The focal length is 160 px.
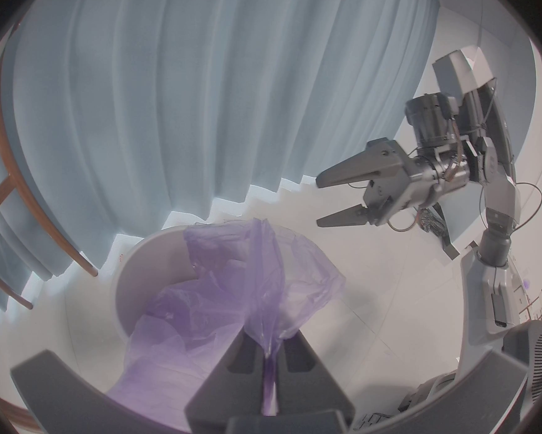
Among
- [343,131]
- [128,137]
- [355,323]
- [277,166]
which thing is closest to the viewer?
[128,137]

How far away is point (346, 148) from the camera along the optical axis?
1.062 m

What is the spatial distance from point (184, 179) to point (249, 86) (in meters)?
0.335

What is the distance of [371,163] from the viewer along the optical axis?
0.413ft

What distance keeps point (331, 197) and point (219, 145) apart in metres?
0.707

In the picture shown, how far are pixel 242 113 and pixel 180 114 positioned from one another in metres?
0.179

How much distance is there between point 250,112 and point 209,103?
14.0 cm

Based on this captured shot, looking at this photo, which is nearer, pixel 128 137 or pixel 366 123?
pixel 128 137

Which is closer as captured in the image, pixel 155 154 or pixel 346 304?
pixel 155 154

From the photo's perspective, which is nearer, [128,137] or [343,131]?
[128,137]

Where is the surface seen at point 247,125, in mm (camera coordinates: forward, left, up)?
(459, 71, 281)

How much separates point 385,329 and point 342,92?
3.399 feet

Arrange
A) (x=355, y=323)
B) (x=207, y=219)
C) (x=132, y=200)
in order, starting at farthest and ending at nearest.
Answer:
(x=207, y=219), (x=355, y=323), (x=132, y=200)

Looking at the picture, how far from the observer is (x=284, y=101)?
0.517 m

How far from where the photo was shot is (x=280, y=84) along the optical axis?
1.561 feet

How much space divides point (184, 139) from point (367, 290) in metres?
0.793

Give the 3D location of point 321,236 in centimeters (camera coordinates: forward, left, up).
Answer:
(68.7, -22.1, -8.4)

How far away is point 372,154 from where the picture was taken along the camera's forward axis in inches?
5.05

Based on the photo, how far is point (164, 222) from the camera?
1.672ft

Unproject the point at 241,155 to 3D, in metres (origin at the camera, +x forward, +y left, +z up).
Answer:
(0.529, 0.099, 0.209)

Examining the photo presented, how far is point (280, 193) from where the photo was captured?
838mm

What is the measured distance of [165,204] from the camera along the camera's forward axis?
502mm

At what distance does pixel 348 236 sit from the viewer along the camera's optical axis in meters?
0.731
